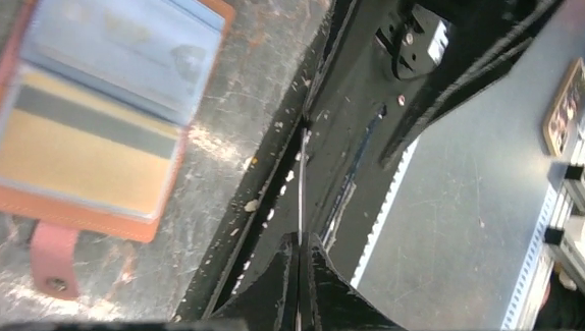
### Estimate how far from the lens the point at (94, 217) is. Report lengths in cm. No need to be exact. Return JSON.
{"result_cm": 25}

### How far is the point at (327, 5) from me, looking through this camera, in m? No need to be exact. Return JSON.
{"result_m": 0.35}

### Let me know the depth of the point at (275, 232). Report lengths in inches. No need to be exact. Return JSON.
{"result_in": 13}

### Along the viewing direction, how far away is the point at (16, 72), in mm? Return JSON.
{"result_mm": 218}

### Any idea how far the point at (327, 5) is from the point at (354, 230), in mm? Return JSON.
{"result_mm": 188}

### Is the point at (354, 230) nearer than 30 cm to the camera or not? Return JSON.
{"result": false}

